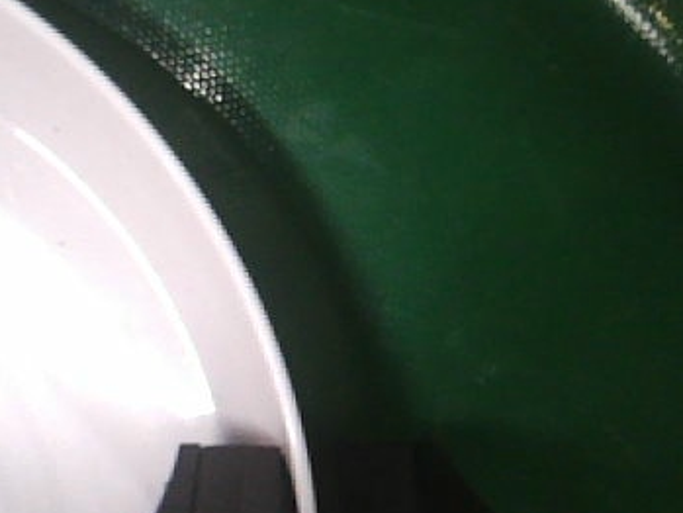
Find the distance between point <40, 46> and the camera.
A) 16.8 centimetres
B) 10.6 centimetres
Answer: B
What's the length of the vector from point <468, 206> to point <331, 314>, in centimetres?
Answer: 2.2 centimetres
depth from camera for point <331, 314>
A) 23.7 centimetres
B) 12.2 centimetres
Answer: B
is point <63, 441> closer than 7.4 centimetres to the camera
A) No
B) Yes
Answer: A
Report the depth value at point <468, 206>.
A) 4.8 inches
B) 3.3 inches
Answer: A
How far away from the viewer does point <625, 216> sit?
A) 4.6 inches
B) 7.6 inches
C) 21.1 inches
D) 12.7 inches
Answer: A
